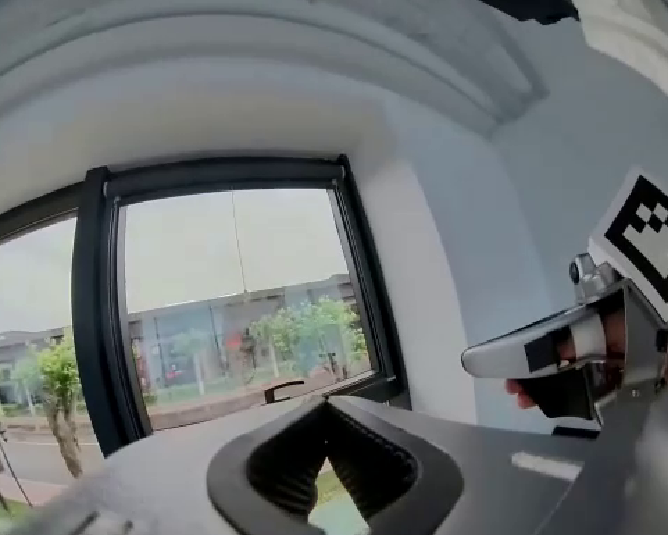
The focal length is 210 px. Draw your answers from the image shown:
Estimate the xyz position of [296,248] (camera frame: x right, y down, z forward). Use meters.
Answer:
(-0.129, -0.069, 0.723)

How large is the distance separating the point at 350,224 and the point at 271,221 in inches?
11.14

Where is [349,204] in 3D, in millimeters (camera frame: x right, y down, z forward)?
(59, -241, 802)

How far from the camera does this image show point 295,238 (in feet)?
2.398

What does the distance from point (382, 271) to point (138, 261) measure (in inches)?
31.43

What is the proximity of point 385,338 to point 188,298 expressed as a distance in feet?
2.127

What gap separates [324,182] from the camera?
2.665 ft

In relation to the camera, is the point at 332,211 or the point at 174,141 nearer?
the point at 174,141

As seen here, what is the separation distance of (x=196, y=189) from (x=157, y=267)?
285mm

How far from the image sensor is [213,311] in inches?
21.79

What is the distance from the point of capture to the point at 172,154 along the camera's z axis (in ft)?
1.837

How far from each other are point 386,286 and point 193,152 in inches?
31.80

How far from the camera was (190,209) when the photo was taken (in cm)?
60.3

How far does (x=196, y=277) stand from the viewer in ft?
1.837

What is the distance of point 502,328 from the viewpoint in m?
0.528

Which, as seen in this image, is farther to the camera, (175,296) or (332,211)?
(332,211)

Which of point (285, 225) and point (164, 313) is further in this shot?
point (285, 225)

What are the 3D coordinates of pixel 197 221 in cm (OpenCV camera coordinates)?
(-43.6, -15.9, 60.3)

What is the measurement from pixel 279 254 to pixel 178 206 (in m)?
0.383

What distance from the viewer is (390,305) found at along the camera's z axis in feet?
2.304

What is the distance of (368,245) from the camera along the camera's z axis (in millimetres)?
757
